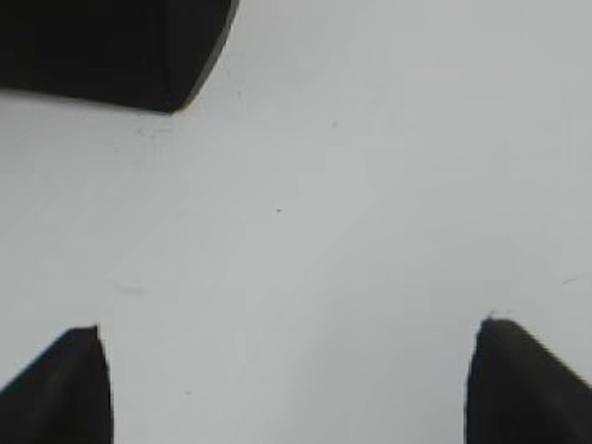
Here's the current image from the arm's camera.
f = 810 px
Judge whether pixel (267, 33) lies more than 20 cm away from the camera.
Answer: yes
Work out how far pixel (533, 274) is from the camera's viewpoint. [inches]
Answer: 15.0 in
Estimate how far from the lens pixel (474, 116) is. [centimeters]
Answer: 43.1 cm
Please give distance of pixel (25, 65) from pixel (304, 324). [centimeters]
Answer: 20.2 cm
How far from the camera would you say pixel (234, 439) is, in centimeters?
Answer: 34.1 cm
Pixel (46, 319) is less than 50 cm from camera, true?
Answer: yes
